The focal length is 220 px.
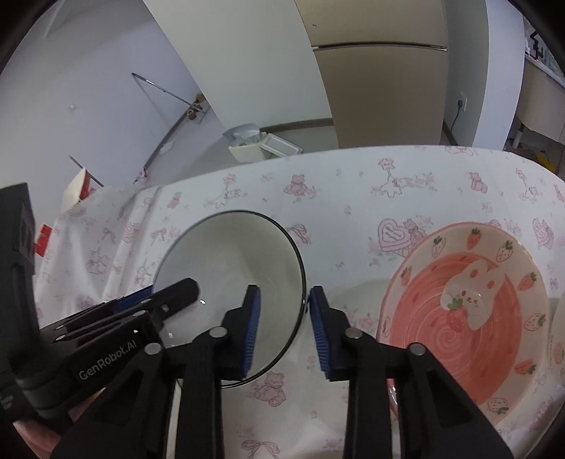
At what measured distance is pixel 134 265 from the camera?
24.9cm

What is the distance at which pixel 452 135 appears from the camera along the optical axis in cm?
94.0

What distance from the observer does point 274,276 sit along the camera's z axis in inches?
5.73

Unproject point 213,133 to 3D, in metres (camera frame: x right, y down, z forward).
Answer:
(-0.659, -0.986, 1.870)

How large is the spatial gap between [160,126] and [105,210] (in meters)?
2.587

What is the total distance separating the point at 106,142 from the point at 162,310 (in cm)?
248.0

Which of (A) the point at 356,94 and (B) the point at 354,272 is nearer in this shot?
(B) the point at 354,272

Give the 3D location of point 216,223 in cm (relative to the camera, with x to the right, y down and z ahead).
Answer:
(-4.9, -0.9, 15.8)

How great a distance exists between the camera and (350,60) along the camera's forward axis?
56.7cm

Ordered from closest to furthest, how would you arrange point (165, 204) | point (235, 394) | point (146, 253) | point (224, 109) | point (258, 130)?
point (235, 394) < point (146, 253) < point (165, 204) < point (258, 130) < point (224, 109)

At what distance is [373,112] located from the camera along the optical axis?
0.749 metres

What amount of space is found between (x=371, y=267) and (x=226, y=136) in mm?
1373

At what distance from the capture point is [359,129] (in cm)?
85.2

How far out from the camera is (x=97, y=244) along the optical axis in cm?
25.1

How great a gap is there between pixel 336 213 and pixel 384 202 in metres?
0.046

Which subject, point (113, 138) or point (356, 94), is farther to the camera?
point (113, 138)

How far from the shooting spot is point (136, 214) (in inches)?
11.04
